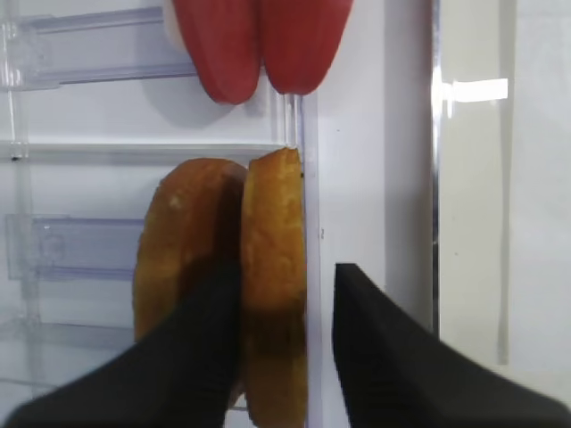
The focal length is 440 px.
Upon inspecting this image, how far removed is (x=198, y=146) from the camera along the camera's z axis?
0.233 m

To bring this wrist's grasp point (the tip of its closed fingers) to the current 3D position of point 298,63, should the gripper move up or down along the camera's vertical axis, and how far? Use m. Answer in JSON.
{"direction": "up", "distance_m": 0.077}

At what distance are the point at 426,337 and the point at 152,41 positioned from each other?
21.1cm

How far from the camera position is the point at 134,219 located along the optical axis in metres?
0.246

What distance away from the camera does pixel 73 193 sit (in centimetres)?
25.4

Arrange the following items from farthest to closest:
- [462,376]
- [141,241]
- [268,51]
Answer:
[268,51]
[141,241]
[462,376]

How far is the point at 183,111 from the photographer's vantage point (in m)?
0.233

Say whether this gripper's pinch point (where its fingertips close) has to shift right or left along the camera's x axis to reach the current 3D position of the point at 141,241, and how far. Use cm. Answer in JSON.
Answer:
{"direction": "left", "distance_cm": 4.6}

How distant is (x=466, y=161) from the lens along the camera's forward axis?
0.651ft

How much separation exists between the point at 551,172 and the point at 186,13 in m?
0.162

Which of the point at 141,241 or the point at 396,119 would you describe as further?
the point at 396,119

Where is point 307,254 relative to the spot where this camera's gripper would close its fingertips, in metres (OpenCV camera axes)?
(0.010, 0.003, 0.102)

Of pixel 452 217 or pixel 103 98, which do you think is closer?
pixel 452 217

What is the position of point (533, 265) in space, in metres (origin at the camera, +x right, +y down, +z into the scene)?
(0.109, 0.032, 0.195)

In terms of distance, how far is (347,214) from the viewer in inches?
8.52

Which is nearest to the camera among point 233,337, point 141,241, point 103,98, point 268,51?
point 233,337

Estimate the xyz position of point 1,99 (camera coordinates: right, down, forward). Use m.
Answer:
(-0.168, -0.056, 0.260)

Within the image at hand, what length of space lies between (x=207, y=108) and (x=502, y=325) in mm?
177

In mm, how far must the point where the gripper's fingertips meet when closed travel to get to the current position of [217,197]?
44

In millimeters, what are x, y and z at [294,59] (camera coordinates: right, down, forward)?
(3, -51, 165)

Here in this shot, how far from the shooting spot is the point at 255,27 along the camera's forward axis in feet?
0.655

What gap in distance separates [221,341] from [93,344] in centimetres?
20.3

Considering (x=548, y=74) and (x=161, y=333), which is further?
(x=548, y=74)

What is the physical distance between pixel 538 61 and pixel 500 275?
95 millimetres

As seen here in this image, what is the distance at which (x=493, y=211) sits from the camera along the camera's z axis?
197mm

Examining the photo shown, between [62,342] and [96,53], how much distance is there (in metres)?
0.171

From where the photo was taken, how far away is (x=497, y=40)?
0.627ft
